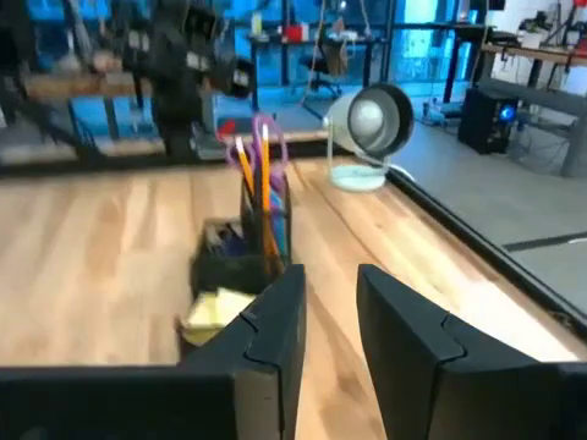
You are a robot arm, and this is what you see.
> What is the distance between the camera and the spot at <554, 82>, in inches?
approx. 118.2 in
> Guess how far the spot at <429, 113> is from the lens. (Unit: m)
approx. 3.940 m
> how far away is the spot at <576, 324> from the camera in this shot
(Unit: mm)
approx. 387 mm
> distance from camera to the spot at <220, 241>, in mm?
approx. 482 mm
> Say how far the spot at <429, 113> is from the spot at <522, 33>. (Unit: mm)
approx. 1207 mm
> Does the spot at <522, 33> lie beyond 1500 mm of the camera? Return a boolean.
true
